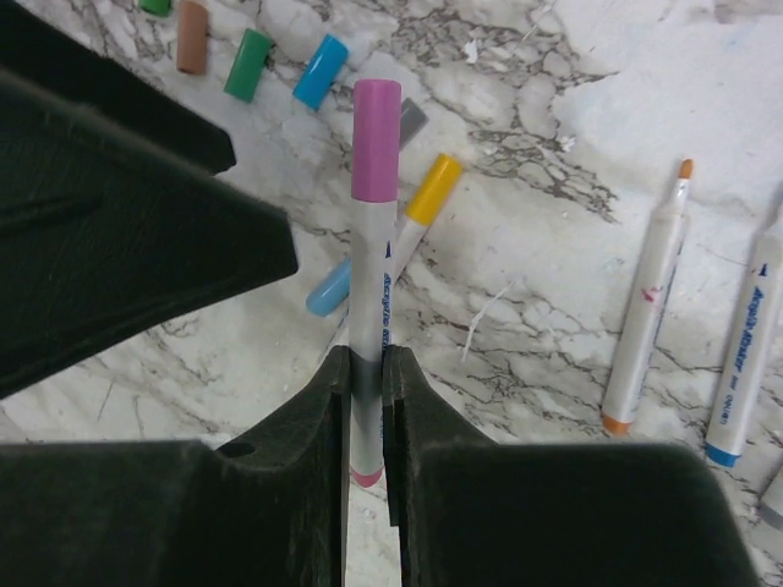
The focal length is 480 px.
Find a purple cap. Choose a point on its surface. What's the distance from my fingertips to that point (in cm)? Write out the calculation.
Where the fingertips would meet: at (371, 355), depth ~ 14.9 cm
Purple cap: at (376, 97), depth ~ 11.8 cm
Ahead = object depth - fingertip depth = 11.8 - 14.9 = -3.1 cm
Right of the fingertips ~ 0.2 cm
Down from the fingertips ~ -6.7 cm
Total distance = sqrt(ahead**2 + right**2 + down**2) = sqrt((-3.1)**2 + 0.2**2 + (-6.7)**2) = 7.4 cm
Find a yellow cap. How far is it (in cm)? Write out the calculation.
Pixel: (444, 174)
Opposite edges: (416, 220), (454, 159)
Apparent size = sqrt((454 - 416)**2 + (220 - 159)**2) = 72 px
Real size ~ 3.0 cm
Depth = focal length * real size / apparent size = 480 * 3.0 / 72 = 20.0 cm
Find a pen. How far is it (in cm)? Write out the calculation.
Pixel: (667, 229)
Opposite edges: (611, 431), (686, 159)
Apparent size = sqrt((686 - 611)**2 + (431 - 159)**2) = 282 px
Real size ~ 11.2 cm
Depth = focal length * real size / apparent size = 480 * 11.2 / 282 = 19.1 cm
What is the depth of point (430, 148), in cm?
21.1
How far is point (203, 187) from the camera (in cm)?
8.1
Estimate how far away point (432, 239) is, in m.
0.22
